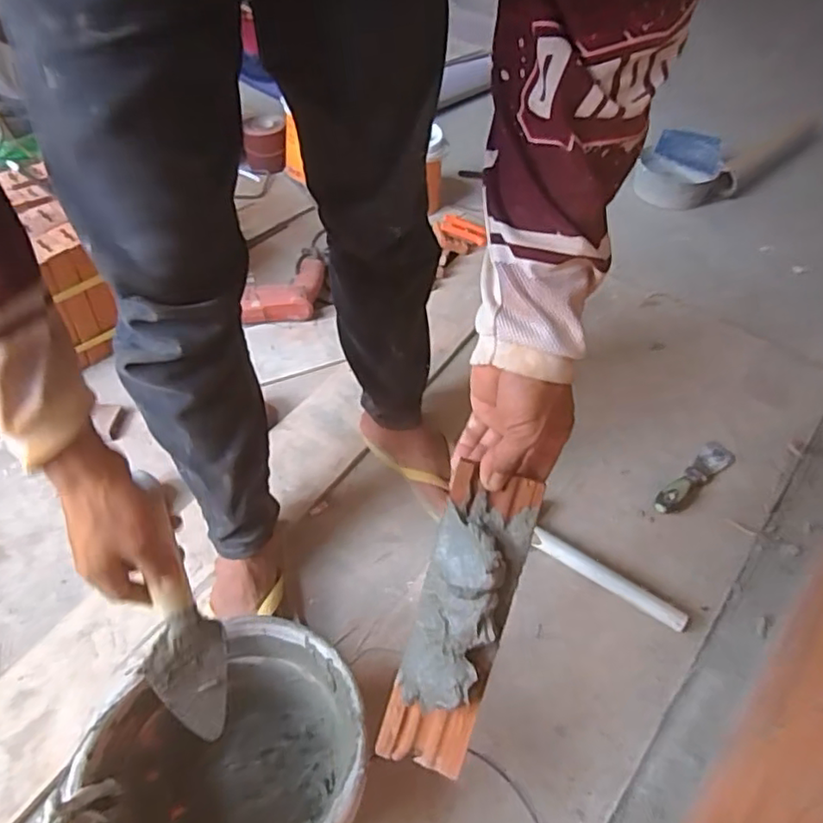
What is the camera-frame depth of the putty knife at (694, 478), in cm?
94.6
